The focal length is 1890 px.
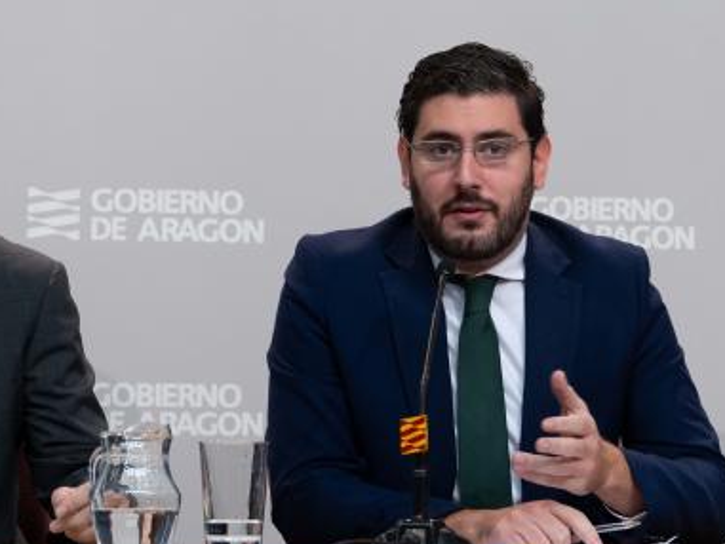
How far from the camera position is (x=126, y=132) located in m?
4.05

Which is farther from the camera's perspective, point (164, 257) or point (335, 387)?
point (164, 257)

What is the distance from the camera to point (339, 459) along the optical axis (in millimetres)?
3059

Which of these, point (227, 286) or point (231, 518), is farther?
point (227, 286)

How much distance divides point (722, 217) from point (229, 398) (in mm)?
1146

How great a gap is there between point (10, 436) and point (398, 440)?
2.27 feet

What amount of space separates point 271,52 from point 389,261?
40.4 inches

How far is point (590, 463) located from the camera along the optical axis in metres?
2.64

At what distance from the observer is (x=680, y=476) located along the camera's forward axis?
289 cm

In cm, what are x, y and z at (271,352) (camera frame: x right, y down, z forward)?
(-16, 14, 323)

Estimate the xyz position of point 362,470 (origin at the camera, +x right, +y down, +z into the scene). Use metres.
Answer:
(0.00, 0.33, 3.10)

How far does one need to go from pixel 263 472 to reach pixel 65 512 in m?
0.32

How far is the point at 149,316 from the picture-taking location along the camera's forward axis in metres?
4.05

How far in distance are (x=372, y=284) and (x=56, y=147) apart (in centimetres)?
113

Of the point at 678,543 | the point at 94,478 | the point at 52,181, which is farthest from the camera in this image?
the point at 52,181

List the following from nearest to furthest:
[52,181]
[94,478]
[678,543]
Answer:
1. [94,478]
2. [678,543]
3. [52,181]

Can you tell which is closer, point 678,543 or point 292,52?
point 678,543

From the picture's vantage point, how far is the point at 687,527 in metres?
2.90

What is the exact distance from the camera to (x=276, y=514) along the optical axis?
120 inches

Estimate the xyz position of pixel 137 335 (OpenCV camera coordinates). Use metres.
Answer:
(-0.48, 0.14, 4.04)

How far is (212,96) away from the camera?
4.08m

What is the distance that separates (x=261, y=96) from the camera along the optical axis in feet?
13.4

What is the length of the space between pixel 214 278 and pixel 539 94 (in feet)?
3.48
